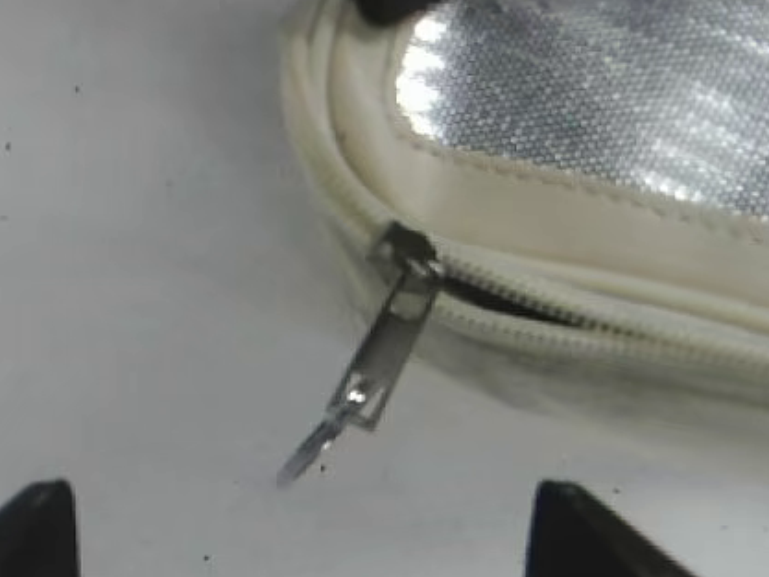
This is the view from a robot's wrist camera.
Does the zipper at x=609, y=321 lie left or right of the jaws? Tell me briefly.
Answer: Looks like right.
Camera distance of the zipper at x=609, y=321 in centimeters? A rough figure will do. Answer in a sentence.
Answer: I'd say 13 centimetres.
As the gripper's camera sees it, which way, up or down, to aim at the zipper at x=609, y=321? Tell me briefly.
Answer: Up, in its own frame.
